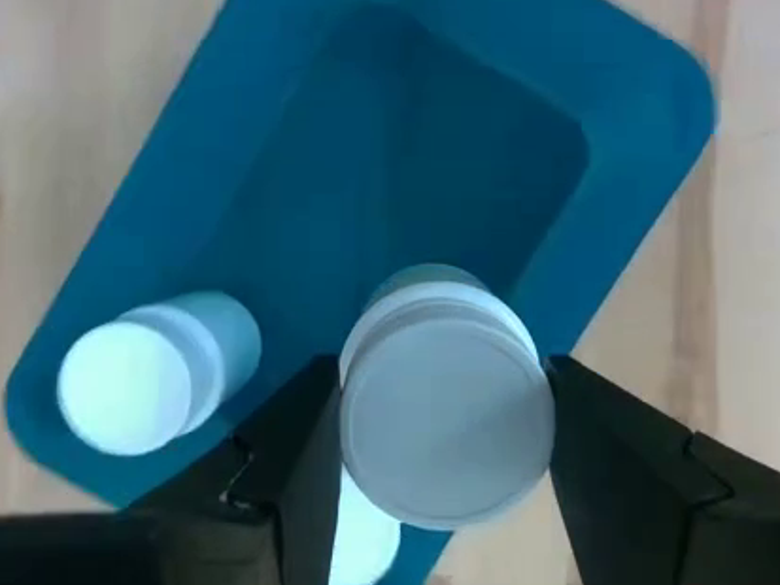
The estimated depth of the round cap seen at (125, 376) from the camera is 6.2 in.
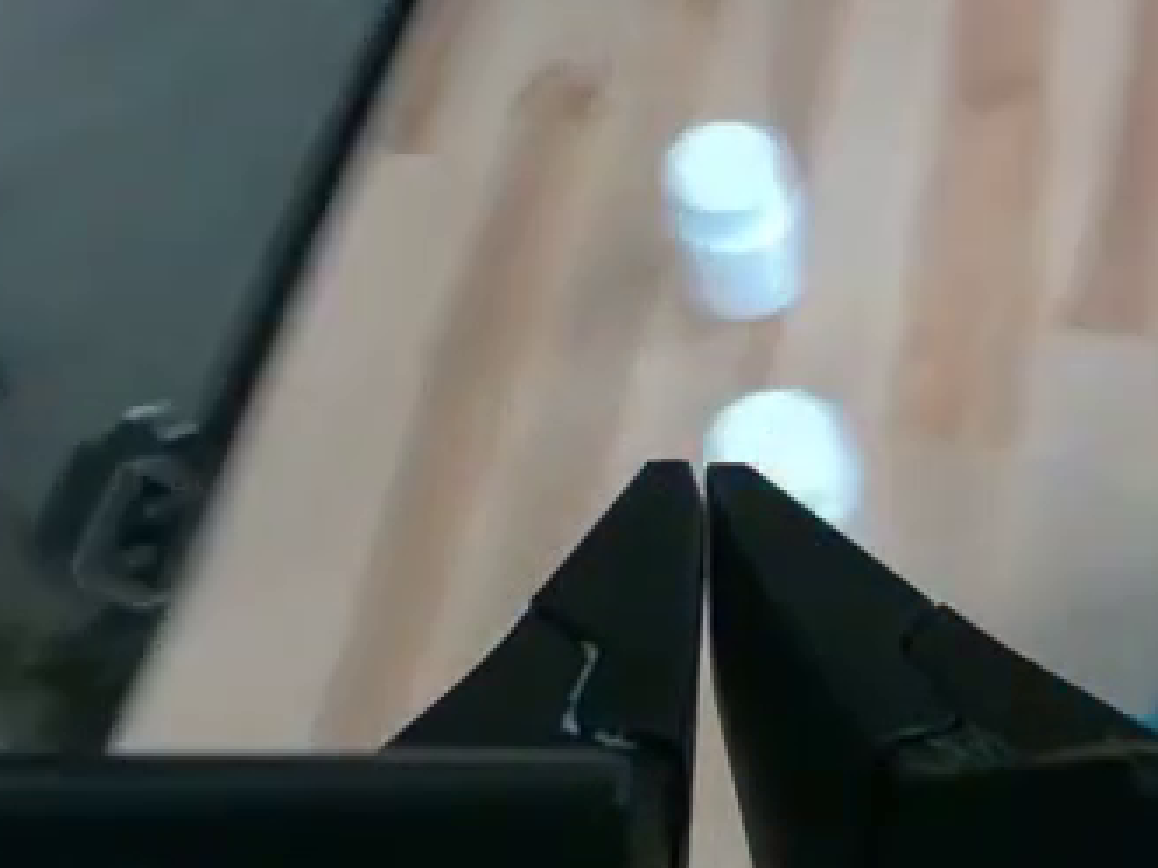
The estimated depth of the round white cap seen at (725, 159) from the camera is 14.4 in.
